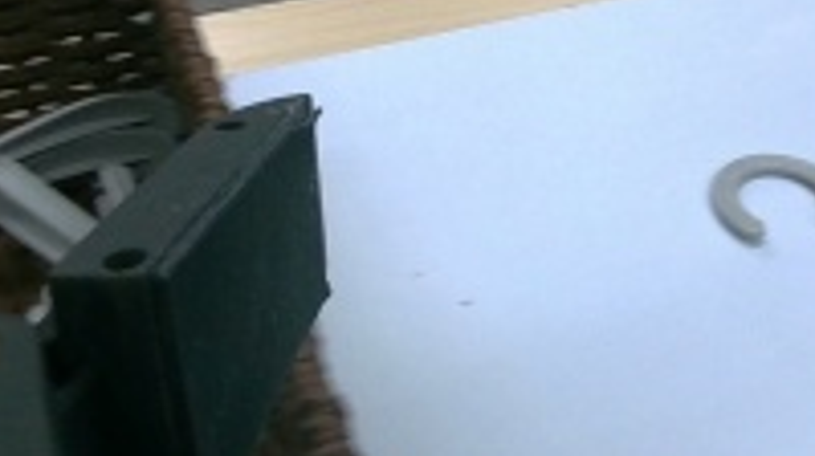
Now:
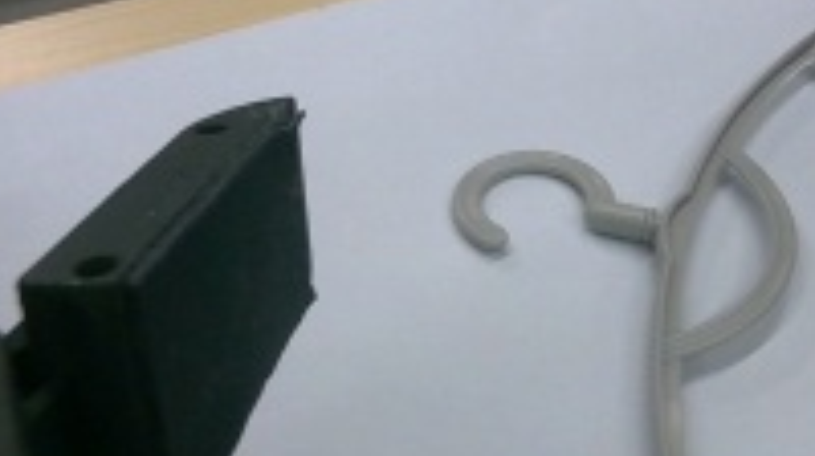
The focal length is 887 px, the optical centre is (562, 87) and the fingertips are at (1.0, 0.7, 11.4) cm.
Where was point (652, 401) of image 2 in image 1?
out of view
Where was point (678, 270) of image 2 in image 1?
out of view
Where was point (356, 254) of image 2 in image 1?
[620, 236]
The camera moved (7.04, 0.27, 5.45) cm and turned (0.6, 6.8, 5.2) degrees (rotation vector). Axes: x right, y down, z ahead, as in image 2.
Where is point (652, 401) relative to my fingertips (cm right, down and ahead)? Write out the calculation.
Same point in image 1: out of view, so can't triangulate
Depth ≈ 28.9 cm
Right of the camera = (x − centre x) × depth / focal length = (652 − 562) × 28.9 / 887 = 2.9 cm
Down from the camera = (y − centre y) × depth / focal length = (401 − 87) × 28.9 / 887 = 10.2 cm
From the fingertips = (right, down, depth) − fingertips = (2.9, 10.2, 28.9) − (1.0, 0.7, 11.4) = (1.9, 9.5, 17.5) cm
Between the fingers? no
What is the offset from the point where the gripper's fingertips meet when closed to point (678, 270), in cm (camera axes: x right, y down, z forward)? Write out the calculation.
Same point in image 1: out of view, so can't triangulate
Depth ≈ 33.6 cm
Right of the camera = (x − centre x) × depth / focal length = (678 − 562) × 33.6 / 887 = 4.4 cm
Down from the camera = (y − centre y) × depth / focal length = (270 − 87) × 33.6 / 887 = 6.9 cm
From the fingertips = (right, down, depth) − fingertips = (4.4, 6.9, 33.6) − (1.0, 0.7, 11.4) = (3.4, 6.2, 22.2) cm
Between the fingers? no
